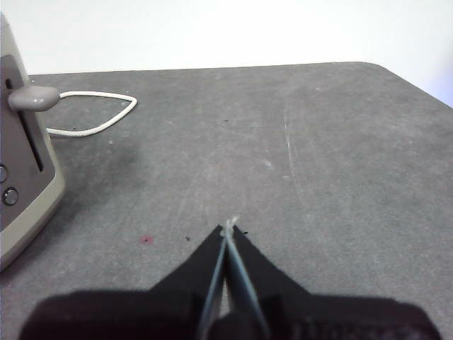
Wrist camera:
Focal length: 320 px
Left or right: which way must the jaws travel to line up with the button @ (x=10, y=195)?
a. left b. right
a.
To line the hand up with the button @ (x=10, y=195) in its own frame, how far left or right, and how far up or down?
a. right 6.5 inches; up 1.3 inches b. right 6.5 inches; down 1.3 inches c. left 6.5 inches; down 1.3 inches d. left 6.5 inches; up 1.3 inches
c.
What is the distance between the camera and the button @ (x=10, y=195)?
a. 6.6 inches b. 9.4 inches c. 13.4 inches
b.
